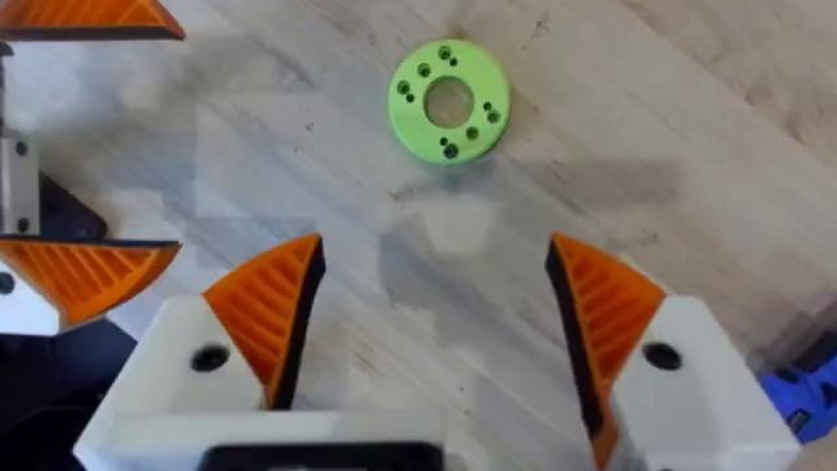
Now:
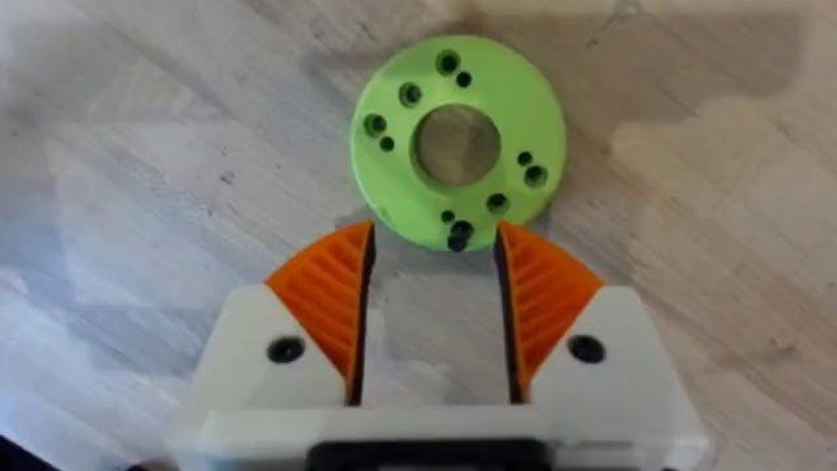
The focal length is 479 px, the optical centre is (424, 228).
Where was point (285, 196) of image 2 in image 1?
[344, 138]
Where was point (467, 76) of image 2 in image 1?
[455, 60]
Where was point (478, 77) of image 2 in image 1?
[461, 61]
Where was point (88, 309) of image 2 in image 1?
[203, 219]
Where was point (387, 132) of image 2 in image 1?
[410, 91]
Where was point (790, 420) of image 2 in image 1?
[662, 285]
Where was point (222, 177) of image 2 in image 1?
[306, 126]
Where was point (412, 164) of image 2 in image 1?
[424, 111]
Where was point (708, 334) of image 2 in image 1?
[604, 224]
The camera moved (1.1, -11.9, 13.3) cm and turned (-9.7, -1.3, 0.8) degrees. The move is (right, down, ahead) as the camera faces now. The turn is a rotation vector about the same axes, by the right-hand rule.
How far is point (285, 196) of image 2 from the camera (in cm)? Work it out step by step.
In image 1: (344, 138)
Lens distortion: small
Without the rotation = (344, 138) rotated by (9.7, 1.3, -0.8) degrees = (350, 52)
Shift in y = 52 − 196 = -144 px
Pixels from centre = 52 − 228 = -176 px
Depth = (focal length × move down − pixels from centre × move ahead) / shift = (479 × (-11.9) − (-176) × 13.3) / (-144) = (-5700.1 − (-2340.8)) / (-144) = -3359.3 / (-144) = 23.3 cm
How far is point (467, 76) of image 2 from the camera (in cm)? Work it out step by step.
In image 1: (455, 60)
Lens distortion: small
Without the rotation = (455, 60) rotated by (9.7, 1.3, -0.8) degrees = (466, -39)
Shift in y = -39 − 76 = -115 px
Pixels from centre = -39 − 228 = -267 px
Depth = (focal length × move down − pixels from centre × move ahead) / shift = (479 × (-11.9) − (-267) × 13.3) / (-115) = (-5700.1 − (-3551.1)) / (-115) = -2149 / (-115) = 18.7 cm
